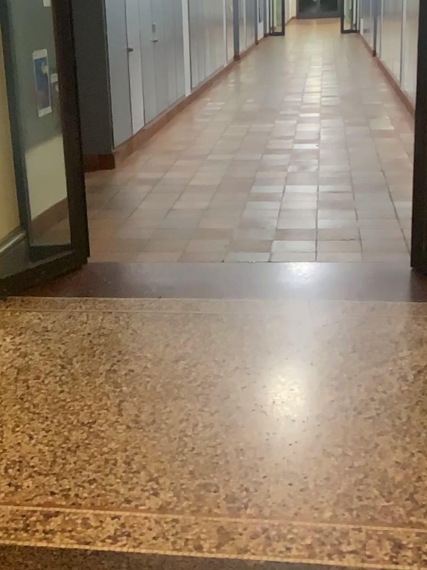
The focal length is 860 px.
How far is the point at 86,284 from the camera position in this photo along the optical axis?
14.3 ft

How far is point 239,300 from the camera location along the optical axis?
13.5ft

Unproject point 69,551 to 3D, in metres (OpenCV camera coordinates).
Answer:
(-0.38, 0.71, 2.36)

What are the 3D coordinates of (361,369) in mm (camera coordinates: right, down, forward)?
(568, 320, 3365)

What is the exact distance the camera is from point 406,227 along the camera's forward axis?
495 centimetres

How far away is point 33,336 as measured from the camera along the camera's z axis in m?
3.78

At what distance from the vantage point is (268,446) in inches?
112

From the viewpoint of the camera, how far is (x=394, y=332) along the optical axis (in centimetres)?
368

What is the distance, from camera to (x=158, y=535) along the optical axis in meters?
2.42

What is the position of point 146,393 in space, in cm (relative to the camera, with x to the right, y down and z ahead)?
(-25, 40, 324)

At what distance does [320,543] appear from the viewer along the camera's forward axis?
237 centimetres

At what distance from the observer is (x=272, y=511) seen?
8.25 feet
